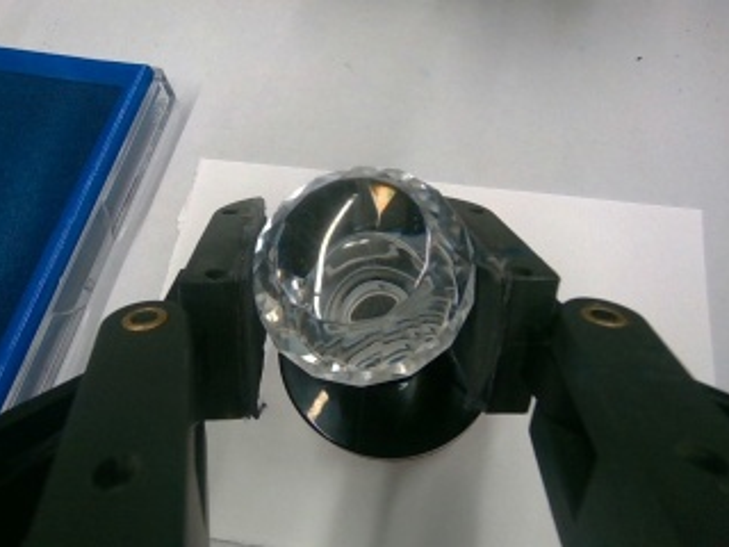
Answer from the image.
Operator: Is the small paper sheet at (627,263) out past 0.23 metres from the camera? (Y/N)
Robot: N.
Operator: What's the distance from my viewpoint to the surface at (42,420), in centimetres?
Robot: Approx. 6.7 centimetres.
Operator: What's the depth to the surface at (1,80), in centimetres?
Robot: Approx. 15.7 centimetres.
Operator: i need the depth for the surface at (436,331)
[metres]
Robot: Approx. 0.093 metres.
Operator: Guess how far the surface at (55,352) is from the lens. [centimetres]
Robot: Approx. 13.2 centimetres.
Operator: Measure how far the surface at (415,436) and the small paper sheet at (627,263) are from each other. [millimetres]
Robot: Approx. 79 millimetres.
